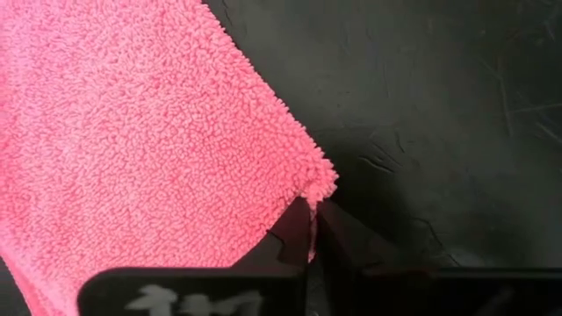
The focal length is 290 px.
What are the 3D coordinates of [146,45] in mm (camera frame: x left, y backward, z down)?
(56, -117, -47)

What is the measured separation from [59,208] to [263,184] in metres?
0.10

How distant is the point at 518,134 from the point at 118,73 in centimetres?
15.3

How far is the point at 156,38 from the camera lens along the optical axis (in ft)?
0.38

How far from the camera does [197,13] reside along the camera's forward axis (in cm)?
11.2

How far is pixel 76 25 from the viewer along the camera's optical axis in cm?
12.4

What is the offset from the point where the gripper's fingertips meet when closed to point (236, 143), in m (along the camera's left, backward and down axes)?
(0.028, 0.000, -0.025)

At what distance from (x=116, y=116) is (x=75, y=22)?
0.05 metres

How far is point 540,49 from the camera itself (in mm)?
92

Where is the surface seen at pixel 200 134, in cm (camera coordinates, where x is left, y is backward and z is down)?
(3.2, -11.2, -1.0)

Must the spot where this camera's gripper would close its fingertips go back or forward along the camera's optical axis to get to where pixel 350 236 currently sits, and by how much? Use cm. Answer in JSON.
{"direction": "back", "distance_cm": 3.8}

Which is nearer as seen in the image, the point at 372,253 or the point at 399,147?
the point at 372,253

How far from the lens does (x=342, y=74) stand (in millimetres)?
107

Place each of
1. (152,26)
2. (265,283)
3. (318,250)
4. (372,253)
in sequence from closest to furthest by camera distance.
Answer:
(265,283), (372,253), (318,250), (152,26)

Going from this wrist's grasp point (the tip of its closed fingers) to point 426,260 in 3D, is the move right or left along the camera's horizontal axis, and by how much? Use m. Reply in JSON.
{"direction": "right", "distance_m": 0.041}

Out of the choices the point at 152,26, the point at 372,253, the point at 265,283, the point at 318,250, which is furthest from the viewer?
the point at 152,26

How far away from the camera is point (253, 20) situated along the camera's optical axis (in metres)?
0.11

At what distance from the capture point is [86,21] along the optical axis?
123mm

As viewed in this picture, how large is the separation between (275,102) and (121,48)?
71 millimetres

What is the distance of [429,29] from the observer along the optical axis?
0.10 m

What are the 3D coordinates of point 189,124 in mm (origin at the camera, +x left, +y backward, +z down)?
(37, -113, -14)

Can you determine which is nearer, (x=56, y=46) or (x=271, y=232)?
(x=271, y=232)

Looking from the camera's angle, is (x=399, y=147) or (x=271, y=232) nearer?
(x=271, y=232)

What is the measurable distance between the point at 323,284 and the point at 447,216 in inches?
1.97

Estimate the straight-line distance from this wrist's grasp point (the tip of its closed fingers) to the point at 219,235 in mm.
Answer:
37

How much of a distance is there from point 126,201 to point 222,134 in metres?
0.05

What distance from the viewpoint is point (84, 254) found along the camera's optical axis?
0.12 metres
